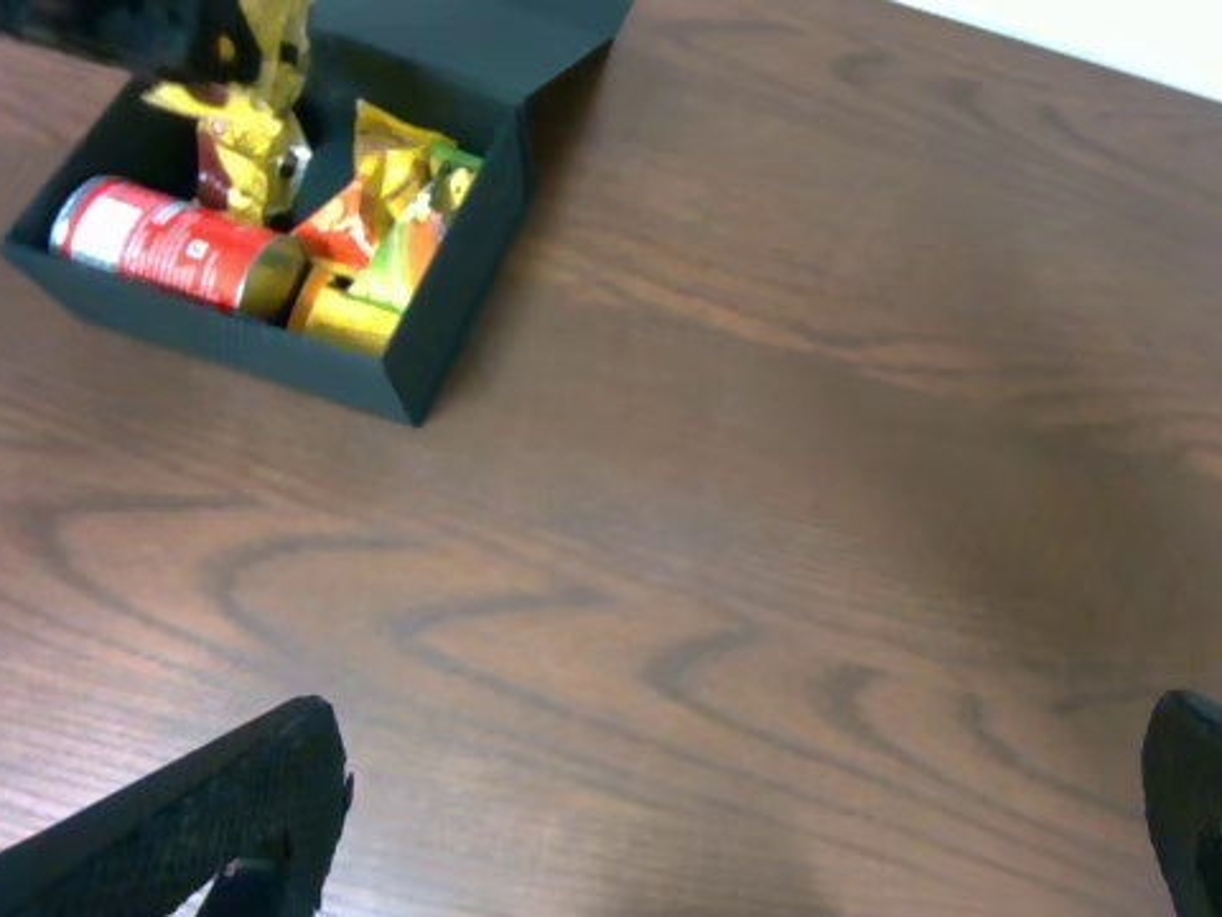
Edge to edge, the red can spans 0.05 metres.
Along the camera's viewing axis, the box is 0.59 metres out.
The camera's distance to the red can comes out to 0.41 metres.
